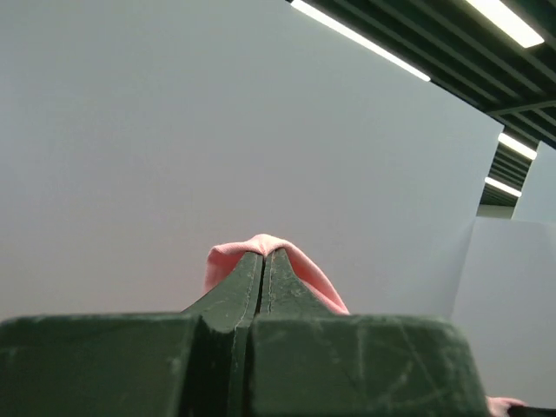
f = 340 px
Of the surface at [416, 301] and the surface at [83, 260], the lower depth value goes to the surface at [83, 260].
Looking at the surface at [85, 308] and the surface at [348, 94], the camera sits closer to the surface at [85, 308].
Behind the surface at [90, 195], at a greater camera distance, sits the surface at [480, 32], by 1613 mm.
The surface at [90, 195] and the surface at [416, 301] are 833 mm apart.
distance from the surface at [83, 260] to the surface at [348, 94] is roughly 636 mm
By my estimate, the surface at [215, 23] is 630 mm from the camera.
As the crow flies, the surface at [85, 308] to the surface at [480, 32] is 2669 mm.
